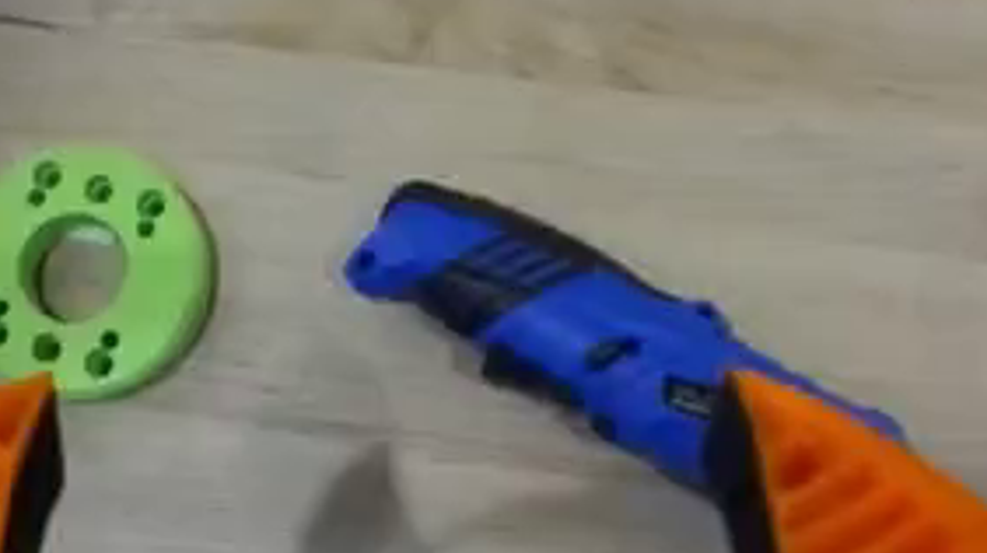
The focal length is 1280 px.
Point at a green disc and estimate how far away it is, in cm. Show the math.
Position in the image: (78, 187)
Edges: (80, 145), (80, 397)
Apparent size = 397 - 145 = 252 px
True size ≈ 8.8 cm
Depth = focal length · true size / apparent size = 1280 · 8.8 / 252 = 44.7 cm
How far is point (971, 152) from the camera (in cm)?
44.1
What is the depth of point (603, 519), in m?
0.431
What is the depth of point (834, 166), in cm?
44.4
